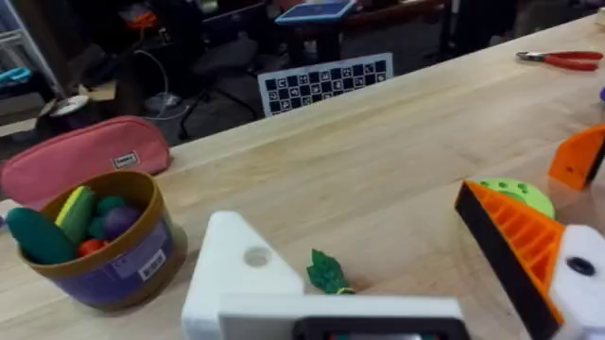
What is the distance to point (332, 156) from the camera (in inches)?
20.87

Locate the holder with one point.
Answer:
(239, 269)

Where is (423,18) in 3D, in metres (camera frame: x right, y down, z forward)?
(1.323, -1.667, 3.696)

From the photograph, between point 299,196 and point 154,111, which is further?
point 154,111

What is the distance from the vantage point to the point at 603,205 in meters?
0.378

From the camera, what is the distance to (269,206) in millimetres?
466

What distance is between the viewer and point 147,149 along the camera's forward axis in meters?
0.564

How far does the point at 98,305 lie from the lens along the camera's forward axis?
1.229ft

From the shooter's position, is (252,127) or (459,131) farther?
(252,127)

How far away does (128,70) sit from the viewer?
116.94 inches

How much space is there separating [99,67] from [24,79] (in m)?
0.546

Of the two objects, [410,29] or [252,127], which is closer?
[252,127]

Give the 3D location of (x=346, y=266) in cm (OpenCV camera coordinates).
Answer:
(5.0, 10.1, 37.1)

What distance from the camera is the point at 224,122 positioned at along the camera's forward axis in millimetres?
2655

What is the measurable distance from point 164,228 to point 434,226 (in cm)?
30.8

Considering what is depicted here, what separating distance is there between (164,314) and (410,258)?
0.268m

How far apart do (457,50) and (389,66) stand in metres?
1.283

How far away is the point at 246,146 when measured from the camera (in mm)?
595
